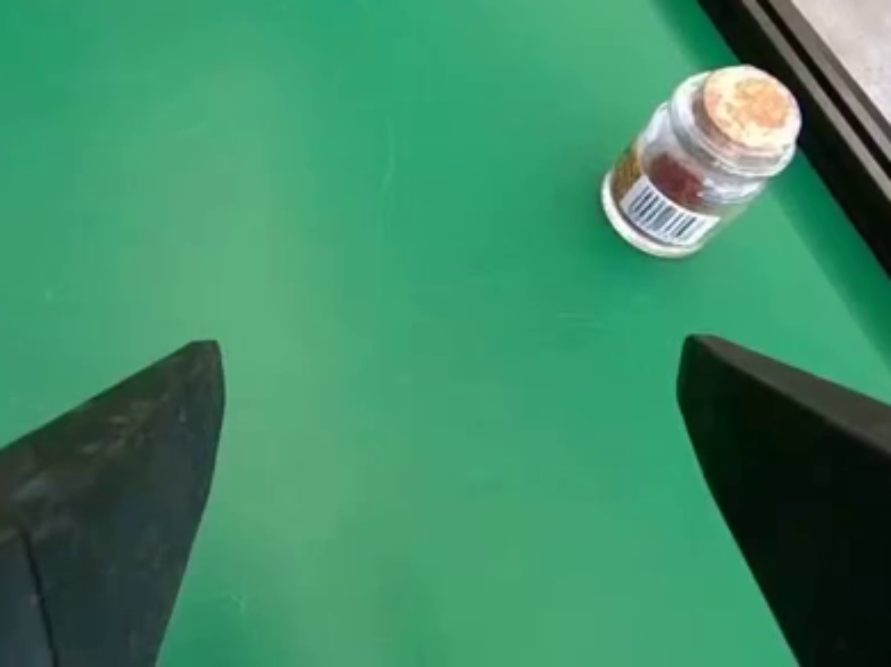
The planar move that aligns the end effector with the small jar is 87mm to the right and 10mm up.
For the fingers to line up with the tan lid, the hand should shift 98mm to the right.
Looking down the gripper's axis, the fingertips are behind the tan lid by 116mm.
